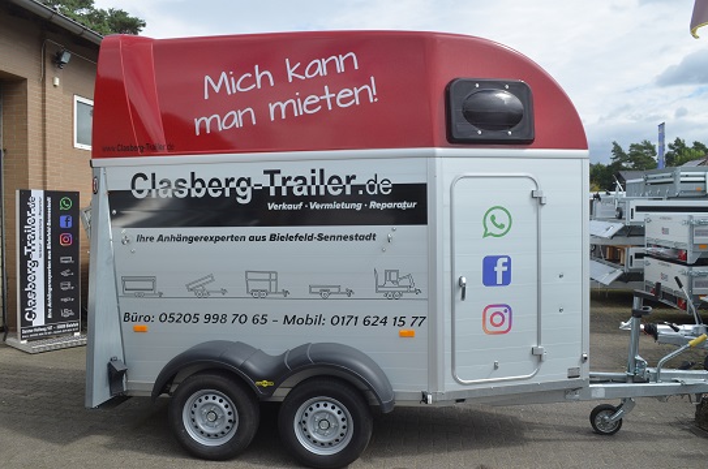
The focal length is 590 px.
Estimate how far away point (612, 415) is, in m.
4.252
